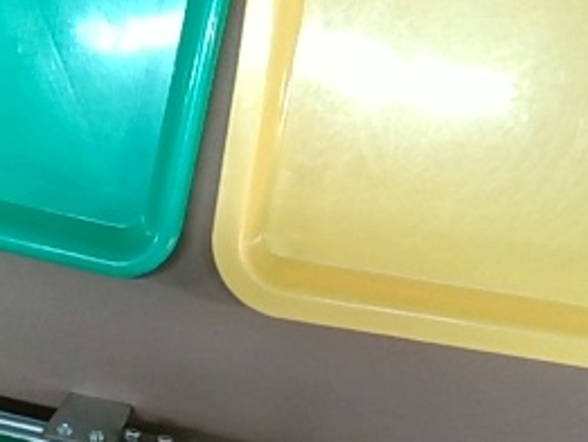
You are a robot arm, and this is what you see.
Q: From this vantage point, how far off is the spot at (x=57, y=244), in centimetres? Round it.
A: 41 cm.
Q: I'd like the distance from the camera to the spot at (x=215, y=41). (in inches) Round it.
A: 16 in.
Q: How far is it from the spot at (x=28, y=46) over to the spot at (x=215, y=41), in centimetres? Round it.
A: 9 cm.
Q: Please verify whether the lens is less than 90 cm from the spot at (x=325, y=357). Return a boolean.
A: True
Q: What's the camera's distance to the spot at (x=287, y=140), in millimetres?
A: 432 mm.
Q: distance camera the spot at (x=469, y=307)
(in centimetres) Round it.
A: 43 cm.
